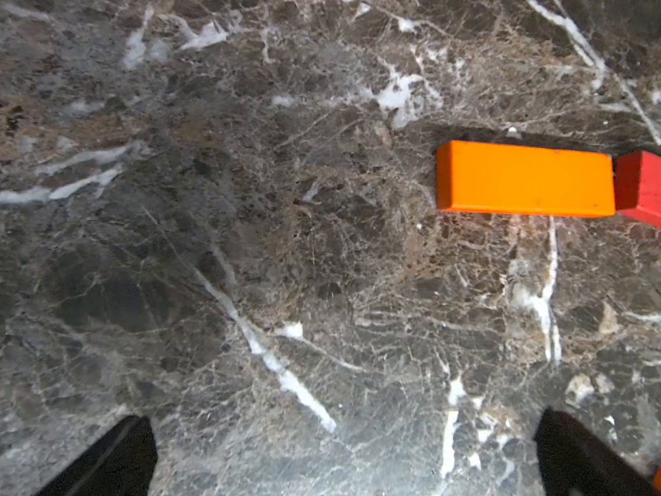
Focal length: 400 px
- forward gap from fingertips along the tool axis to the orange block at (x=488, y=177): 10 cm.
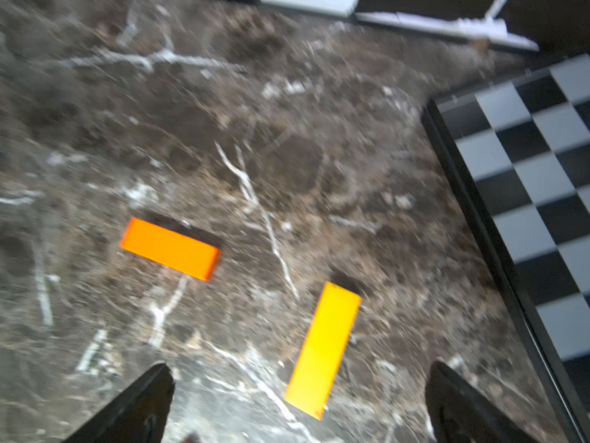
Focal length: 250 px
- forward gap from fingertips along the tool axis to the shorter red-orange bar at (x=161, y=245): 14 cm.
